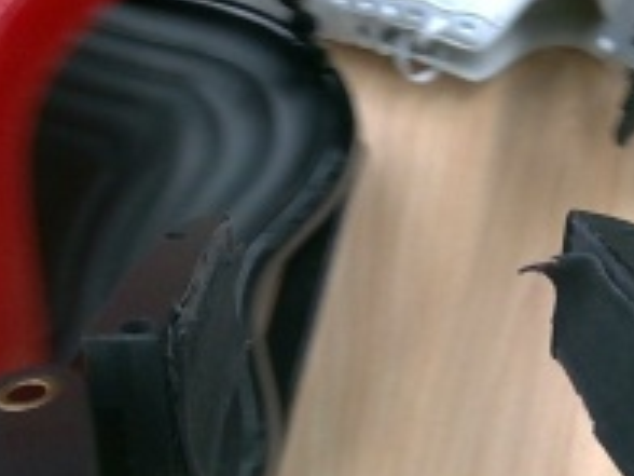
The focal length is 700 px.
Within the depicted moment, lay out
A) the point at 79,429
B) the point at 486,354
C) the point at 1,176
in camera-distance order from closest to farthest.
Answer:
the point at 79,429 → the point at 1,176 → the point at 486,354

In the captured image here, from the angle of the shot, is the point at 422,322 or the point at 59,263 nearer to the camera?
the point at 59,263

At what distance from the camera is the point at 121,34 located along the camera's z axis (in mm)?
380

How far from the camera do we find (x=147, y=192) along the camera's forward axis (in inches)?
14.36

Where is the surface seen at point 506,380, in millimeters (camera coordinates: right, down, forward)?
(113, 85, 410)

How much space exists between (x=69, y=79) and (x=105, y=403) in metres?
0.333

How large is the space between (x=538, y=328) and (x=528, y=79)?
0.167 meters

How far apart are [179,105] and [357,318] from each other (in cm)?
16.6

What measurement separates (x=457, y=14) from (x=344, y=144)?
4.30 inches

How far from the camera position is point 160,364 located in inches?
3.11

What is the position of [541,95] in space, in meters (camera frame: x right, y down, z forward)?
(0.148, -0.093, 0.460)

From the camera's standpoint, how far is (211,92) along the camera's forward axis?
375 mm

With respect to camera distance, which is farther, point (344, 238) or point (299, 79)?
point (344, 238)

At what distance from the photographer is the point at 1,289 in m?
0.148

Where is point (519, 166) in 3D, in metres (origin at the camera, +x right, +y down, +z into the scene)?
(0.130, -0.045, 0.448)

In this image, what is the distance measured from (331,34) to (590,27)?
0.531 ft

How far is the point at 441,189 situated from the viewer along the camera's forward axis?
45.2 centimetres

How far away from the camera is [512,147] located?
453 millimetres

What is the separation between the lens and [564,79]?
0.460 meters

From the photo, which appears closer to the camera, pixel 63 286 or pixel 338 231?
pixel 63 286

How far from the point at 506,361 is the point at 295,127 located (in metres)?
0.186

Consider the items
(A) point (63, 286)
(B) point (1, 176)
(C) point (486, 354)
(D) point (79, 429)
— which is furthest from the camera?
(C) point (486, 354)

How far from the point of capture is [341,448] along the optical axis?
1.357 feet
